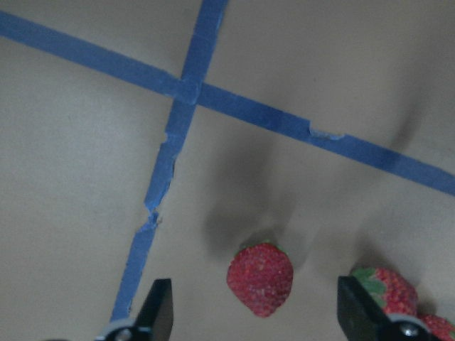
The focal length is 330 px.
(1) Say the move that gets the fingers lined up with the strawberry at column 261, row 271. Use inches.
Solution: 0.1 right, 0.6 up
(2) distance from camera to the strawberry at column 261, row 271? Use inches. Number only.
Solution: 5.8
